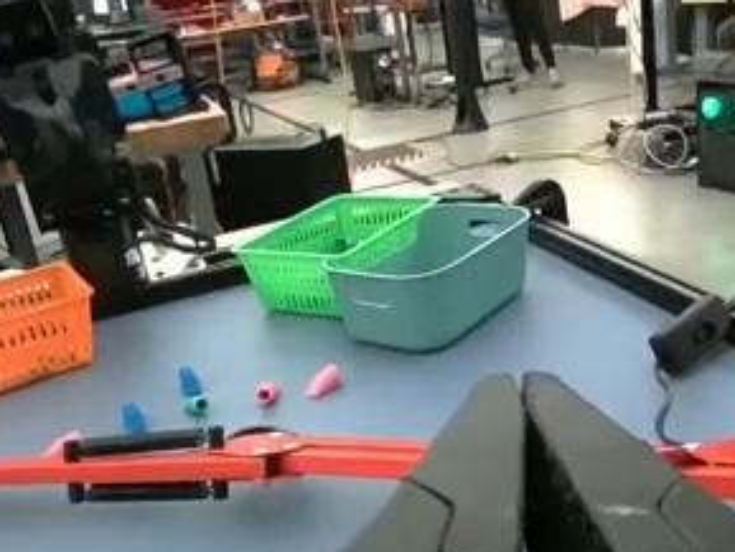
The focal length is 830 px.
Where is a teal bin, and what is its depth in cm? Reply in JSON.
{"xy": [433, 288], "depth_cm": 53.4}
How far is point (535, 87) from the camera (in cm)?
593.9
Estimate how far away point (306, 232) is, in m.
0.722
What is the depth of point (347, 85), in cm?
562.2
